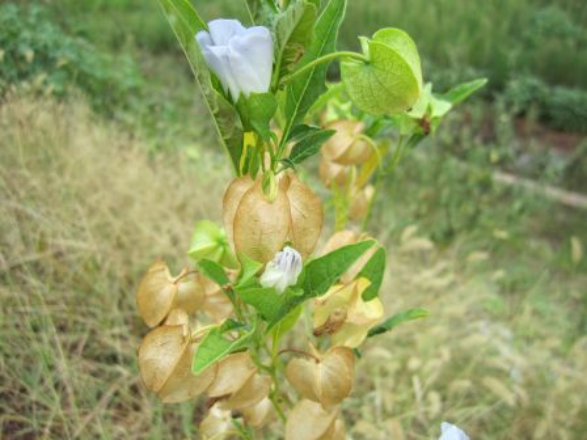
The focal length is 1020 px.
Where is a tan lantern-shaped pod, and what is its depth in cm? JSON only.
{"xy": [271, 218], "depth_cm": 29.6}
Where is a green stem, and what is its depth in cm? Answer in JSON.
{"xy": [381, 178], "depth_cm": 41.3}
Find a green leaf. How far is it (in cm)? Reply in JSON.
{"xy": [320, 276], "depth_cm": 32.5}
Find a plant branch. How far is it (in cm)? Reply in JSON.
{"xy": [320, 62], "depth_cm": 30.0}
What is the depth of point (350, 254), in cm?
32.2
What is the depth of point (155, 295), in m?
0.34
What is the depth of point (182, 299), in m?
0.35
